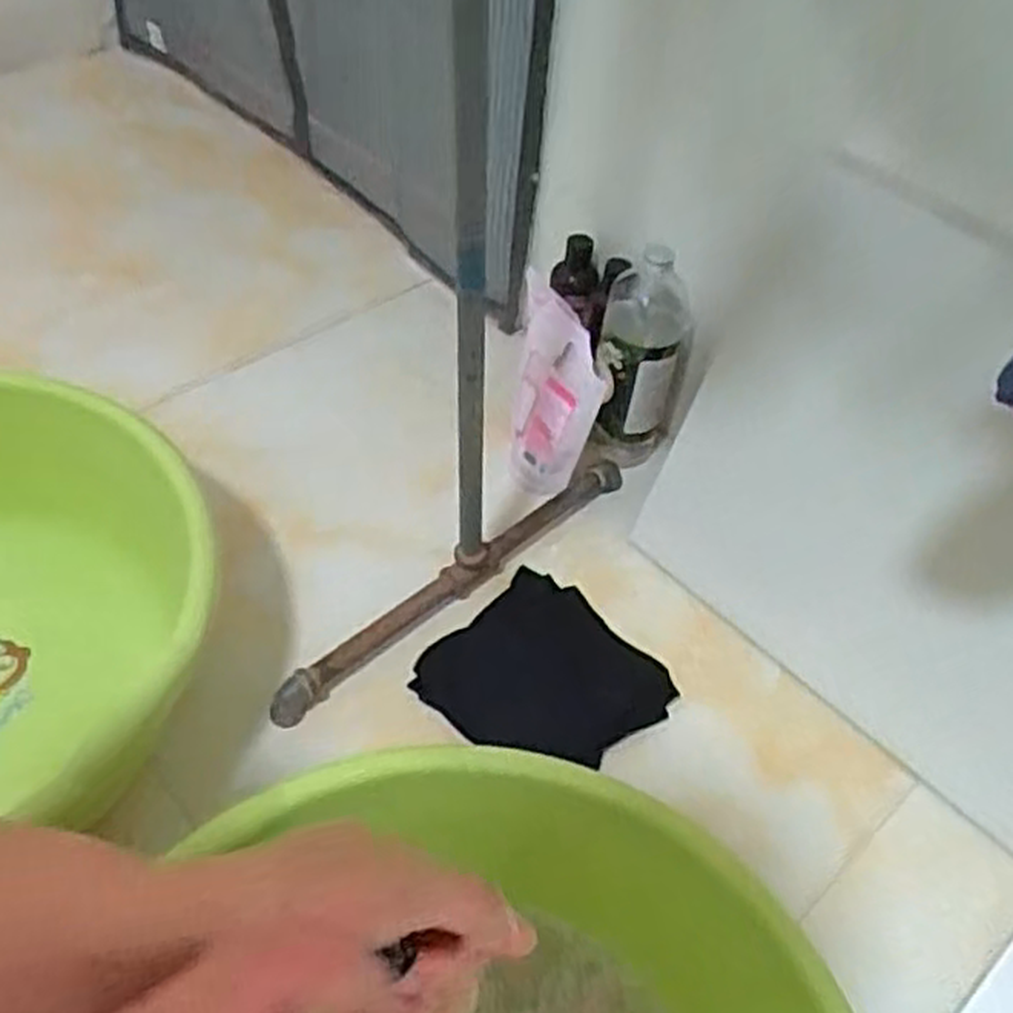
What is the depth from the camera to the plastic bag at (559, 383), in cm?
96.9
